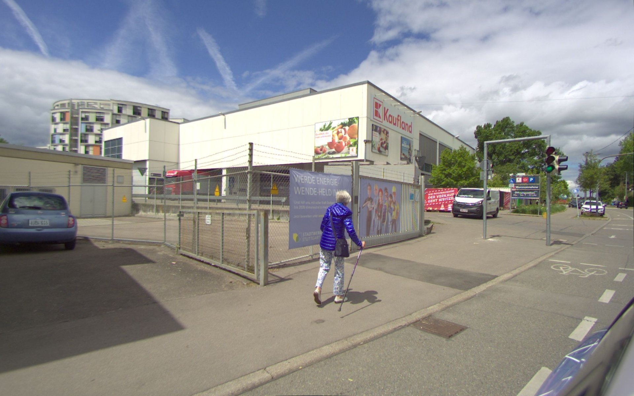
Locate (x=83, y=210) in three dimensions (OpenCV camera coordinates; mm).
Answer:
(-15465, 1014, 22059)

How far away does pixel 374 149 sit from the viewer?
30892mm

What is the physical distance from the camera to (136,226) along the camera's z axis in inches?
672

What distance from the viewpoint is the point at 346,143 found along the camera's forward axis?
31054mm

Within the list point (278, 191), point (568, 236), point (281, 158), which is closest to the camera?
point (278, 191)

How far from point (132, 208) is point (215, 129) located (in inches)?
817

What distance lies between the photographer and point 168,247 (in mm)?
9921

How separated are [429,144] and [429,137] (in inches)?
38.5

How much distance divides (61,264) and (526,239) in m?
14.3

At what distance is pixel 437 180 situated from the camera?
36.4m

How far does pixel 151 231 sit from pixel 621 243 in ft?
59.5

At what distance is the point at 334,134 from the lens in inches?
1257

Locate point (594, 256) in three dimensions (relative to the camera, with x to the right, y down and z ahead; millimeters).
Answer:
(7574, 1600, 8800)

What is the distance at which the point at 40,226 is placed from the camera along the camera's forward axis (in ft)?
26.5

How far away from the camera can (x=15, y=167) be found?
60.9 ft

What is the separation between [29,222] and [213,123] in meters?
38.1

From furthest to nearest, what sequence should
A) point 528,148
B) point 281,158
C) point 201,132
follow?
point 528,148
point 201,132
point 281,158

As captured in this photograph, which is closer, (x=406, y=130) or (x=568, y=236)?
(x=568, y=236)

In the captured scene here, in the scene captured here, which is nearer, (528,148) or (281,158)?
(281,158)

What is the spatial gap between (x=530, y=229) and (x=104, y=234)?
18440mm

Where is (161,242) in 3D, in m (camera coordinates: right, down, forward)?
(-4.75, 1.46, 10.32)

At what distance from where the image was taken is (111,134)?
5367 centimetres

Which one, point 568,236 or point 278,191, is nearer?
point 278,191
